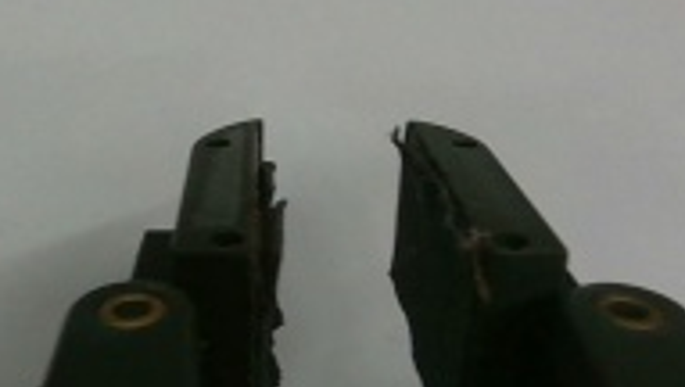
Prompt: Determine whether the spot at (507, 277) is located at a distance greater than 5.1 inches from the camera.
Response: nope

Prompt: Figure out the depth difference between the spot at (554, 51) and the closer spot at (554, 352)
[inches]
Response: 4.3 inches

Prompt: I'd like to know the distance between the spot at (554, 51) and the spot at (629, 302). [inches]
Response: 4.7 inches

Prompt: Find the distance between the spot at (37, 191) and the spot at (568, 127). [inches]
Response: 4.5 inches

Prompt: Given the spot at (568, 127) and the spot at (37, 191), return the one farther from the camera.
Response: the spot at (568, 127)

